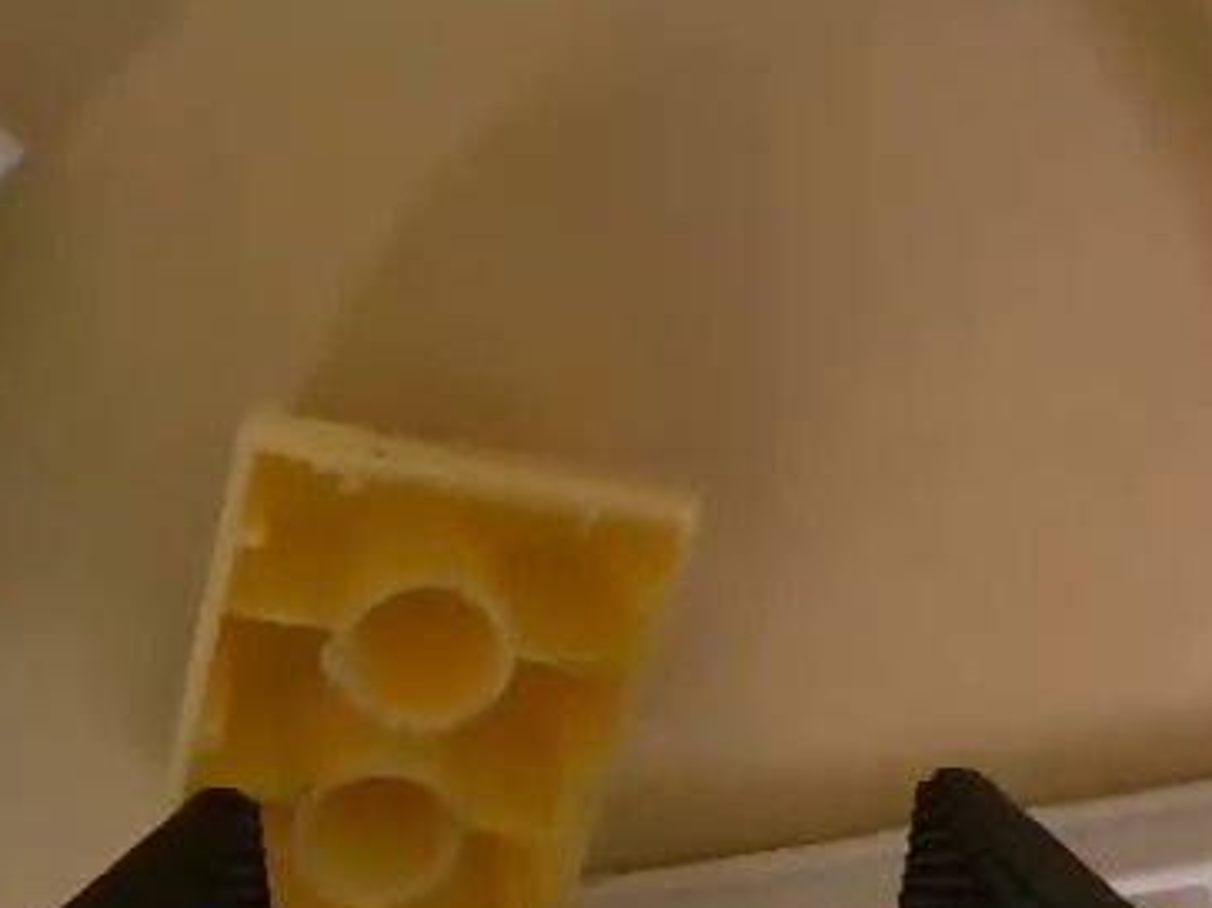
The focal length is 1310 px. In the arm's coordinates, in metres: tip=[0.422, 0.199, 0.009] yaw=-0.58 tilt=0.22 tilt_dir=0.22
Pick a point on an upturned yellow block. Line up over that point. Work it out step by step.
Upturned yellow block: pixel (449, 756)
Spot straight below the gripper: (583, 815)
Gap right in the image ~ -0.009 m
Gap up in the image ~ 0.005 m
Image right, in the arm's axes = (cos(yaw), sin(yaw)) = (cos(-0.58), sin(-0.58)) = (0.836, -0.548)
Image up, in the arm's axes = (-sin(yaw), cos(yaw)) = (0.548, 0.836)
Move = gap right * image right + gap up * image up = -0.009 * (0.836, -0.548) + 0.005 * (0.548, 0.836) = (-0.005, 0.009) m
Goal = tip + move = (0.422, 0.199) + (-0.005, 0.009) = (0.417, 0.208) m
Distance to move = sqrt((-0.005)**2 + 0.009**2) = 0.010 m
Lined up before moving (within 0.02 m)? 0.010 < 0.02, so yes
